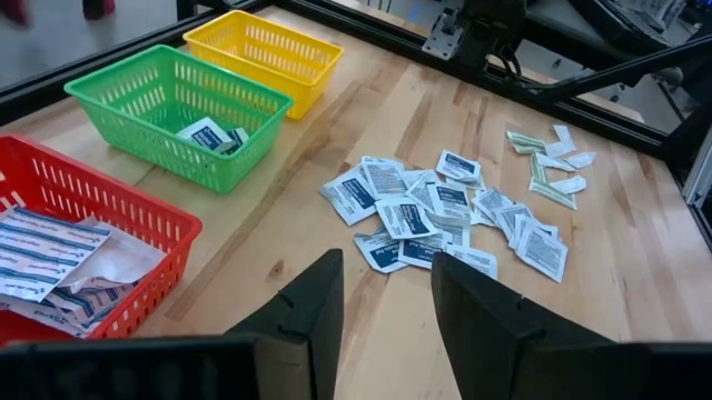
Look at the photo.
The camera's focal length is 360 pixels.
- Which is nearer to us in this shot, the surface at x=299, y=76 or the surface at x=377, y=160?
- The surface at x=377, y=160 is nearer.
- Kindly provide the distance between the surface at x=377, y=160 and the surface at x=63, y=57.
- I'd say 85.1 inches.
- Depth to the surface at x=523, y=249, please.
- The surface at x=523, y=249 sits about 14.0 inches away.
- Tell me the distance from the camera to the surface at x=35, y=58.
- Around 68.4 inches.
- how far away is the surface at x=407, y=110 from the camera in this shot
- Somewhere near 19.7 inches.
- Is the surface at x=63, y=57 farther from the camera than the surface at x=664, y=333, or is it the other way around?
- the surface at x=63, y=57
- Quick check: how far is the surface at x=664, y=333 from the surface at x=407, y=110?
- approx 14.6 inches
